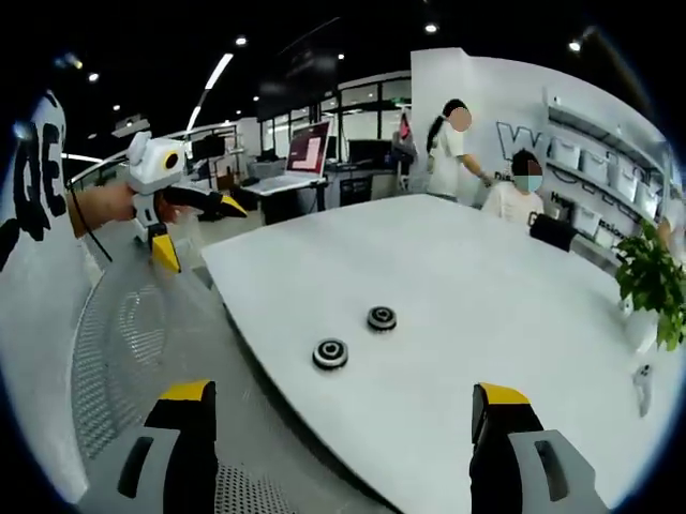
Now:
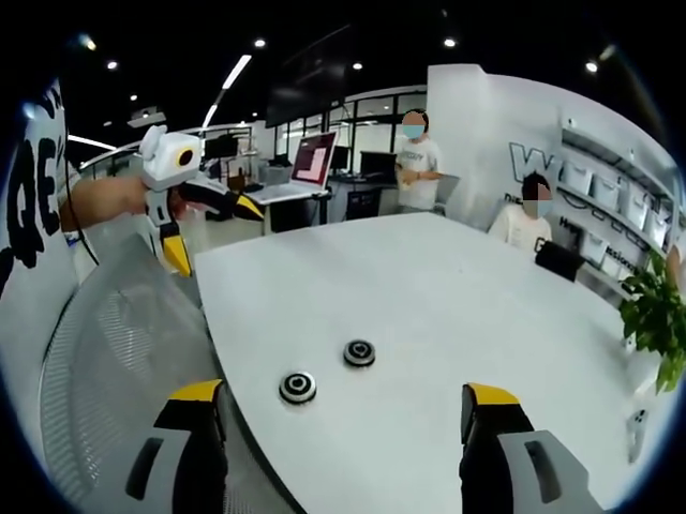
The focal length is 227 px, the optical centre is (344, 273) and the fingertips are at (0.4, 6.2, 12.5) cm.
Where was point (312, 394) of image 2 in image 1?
[344, 358]
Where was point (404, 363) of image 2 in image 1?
[423, 327]
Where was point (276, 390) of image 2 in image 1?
[309, 358]
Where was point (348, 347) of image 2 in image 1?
[372, 313]
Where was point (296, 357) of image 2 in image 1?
[322, 327]
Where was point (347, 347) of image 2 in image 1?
[370, 313]
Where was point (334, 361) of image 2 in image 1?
[359, 327]
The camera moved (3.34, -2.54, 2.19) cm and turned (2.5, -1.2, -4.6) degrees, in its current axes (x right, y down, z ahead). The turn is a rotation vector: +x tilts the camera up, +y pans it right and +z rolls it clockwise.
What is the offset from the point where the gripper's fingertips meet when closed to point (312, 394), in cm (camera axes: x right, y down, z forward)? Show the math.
Same point in image 1: (344, 358)
Lens distortion: too large to triangulate
Estimated depth ≈ 22.8 cm
Right of the camera ≈ -3.6 cm
Down from the camera ≈ 13.5 cm
From the fingertips = (right, down, depth) - fingertips = (-3.6, 13.5, 22.8) - (0.4, 6.2, 12.5) = (-4.0, 7.3, 10.3) cm
Between the fingers? no
